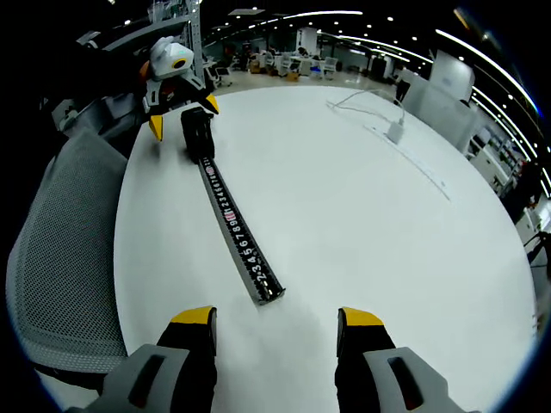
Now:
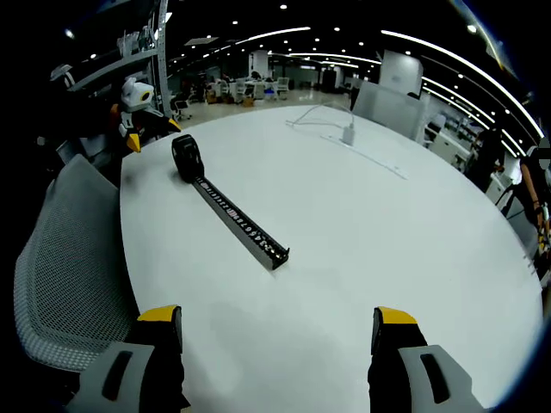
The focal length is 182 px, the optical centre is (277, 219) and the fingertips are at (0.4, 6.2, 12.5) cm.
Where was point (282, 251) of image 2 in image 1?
[277, 287]
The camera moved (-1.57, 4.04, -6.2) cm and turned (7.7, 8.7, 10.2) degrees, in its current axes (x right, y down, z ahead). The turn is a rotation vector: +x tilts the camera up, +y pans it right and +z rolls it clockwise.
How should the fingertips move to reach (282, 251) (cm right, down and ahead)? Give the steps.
In image 1: (277, 287)
Lens distortion: small
With the camera's turn undone = (277, 287) rotated by (-7.7, -8.7, -10.2) degrees = (264, 318)
Shift in y = 318 - 251 = 67 px
Pixels from centre = 318 - 219 = 99 px
Depth = (focal length * move down - pixels from centre * move ahead) / shift = (182 * 4.04 - 99 * (-6.2)) / 67 = (735.28 - (-613.8)) / 67 = 1349.08 / 67 = 20.1 cm
Right of the camera = (x - centre x) * depth / focal length = (282 - 277) * 20.1 / 182 = 0.6 cm
Down from the camera = (y - centre y) * depth / focal length = (251 - 219) * 20.1 / 182 = 3.5 cm
Offset = (right, down, depth) - fingertips = (0.6, 3.5, 20.1) - (0.4, 6.2, 12.5) = (0.2, -2.7, 7.6) cm
Would the fingertips close on that exact spot? no
